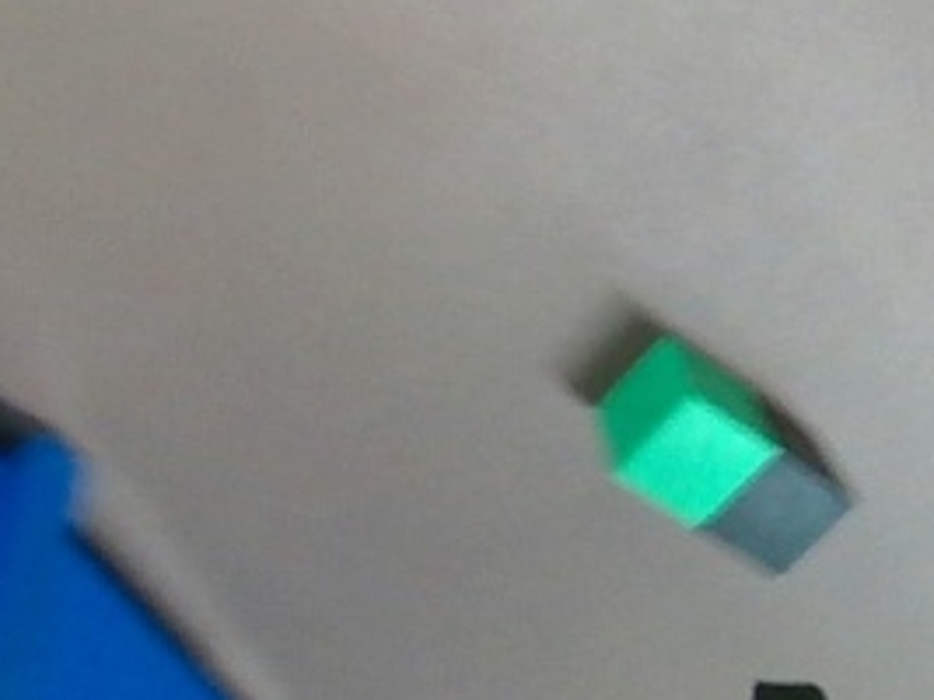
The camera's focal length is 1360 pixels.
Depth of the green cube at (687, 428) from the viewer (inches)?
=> The depth is 14.5 in.
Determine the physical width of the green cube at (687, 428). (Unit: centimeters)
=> roughly 4.6 cm
